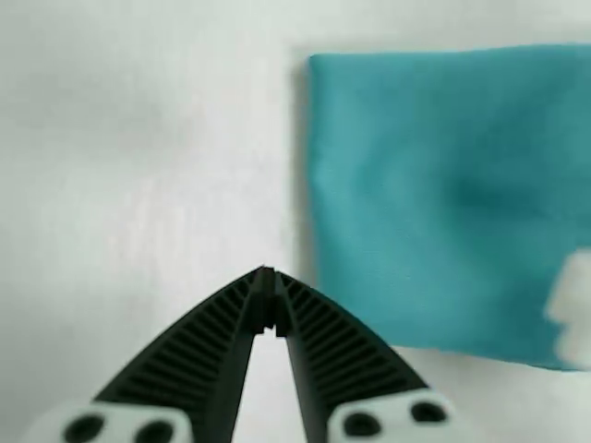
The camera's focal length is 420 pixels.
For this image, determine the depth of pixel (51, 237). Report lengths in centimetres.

I'd say 20.0 centimetres.

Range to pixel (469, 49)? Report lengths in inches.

About 7.2 inches.

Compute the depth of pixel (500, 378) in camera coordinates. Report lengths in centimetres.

21.3 centimetres or so.

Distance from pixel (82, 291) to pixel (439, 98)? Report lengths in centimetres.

Straight line: 19.0 centimetres.

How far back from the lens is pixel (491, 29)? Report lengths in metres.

Roughly 0.181 metres from the viewpoint.

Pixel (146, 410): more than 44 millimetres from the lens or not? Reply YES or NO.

YES

